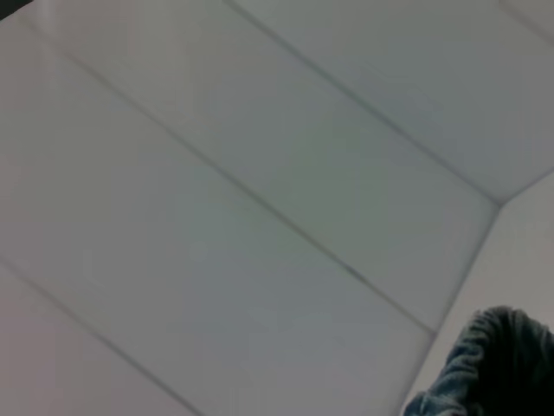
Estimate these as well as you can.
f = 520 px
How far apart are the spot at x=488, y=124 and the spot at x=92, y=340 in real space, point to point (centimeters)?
That's roughly 83.9 cm.
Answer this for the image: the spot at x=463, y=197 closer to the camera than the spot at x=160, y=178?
No
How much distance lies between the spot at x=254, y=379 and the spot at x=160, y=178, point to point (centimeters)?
Close to 39.9 cm.
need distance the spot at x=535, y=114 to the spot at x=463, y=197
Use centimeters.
Roughly 23.8 cm.
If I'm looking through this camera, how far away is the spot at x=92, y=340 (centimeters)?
Roughly 85.0 cm from the viewpoint.
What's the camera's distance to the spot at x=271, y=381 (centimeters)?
90.4 cm or so.
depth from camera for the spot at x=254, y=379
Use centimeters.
The camera is 89.7 cm from the spot at x=254, y=379.
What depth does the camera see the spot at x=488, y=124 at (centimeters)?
Roughly 105.7 cm.
